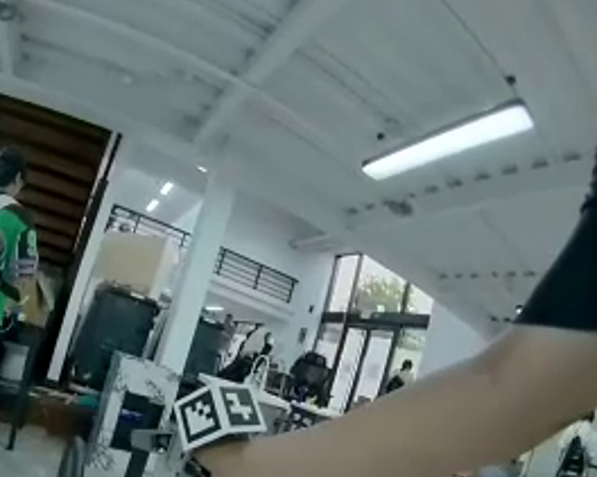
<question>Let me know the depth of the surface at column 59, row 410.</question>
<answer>1.88 metres, roughly.</answer>
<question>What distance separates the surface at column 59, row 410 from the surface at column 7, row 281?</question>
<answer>~1.42 metres</answer>
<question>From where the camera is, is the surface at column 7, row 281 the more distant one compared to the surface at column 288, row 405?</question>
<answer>No</answer>
